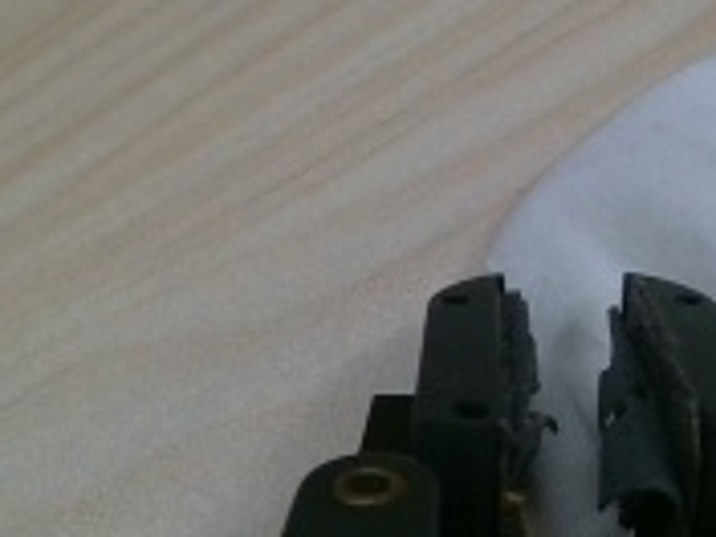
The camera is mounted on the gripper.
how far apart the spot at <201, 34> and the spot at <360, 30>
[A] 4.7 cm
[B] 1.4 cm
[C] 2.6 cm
[C] 2.6 cm
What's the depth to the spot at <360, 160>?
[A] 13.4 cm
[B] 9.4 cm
[A] 13.4 cm
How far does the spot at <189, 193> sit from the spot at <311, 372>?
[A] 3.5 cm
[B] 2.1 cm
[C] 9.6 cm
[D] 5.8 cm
[A] 3.5 cm
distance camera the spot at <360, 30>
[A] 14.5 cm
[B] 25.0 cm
[A] 14.5 cm
